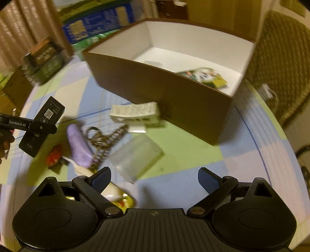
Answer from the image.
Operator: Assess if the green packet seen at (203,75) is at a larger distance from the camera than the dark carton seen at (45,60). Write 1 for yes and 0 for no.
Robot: 0
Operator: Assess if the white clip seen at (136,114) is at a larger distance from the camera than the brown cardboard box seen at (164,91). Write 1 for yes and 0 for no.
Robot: 1
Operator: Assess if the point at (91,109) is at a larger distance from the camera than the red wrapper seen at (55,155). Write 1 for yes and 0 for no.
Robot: 1
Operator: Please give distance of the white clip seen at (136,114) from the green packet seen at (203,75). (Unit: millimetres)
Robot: 205 millimetres.
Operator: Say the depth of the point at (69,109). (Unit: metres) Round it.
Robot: 0.35 metres.
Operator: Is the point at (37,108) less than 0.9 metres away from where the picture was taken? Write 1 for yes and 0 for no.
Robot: 1
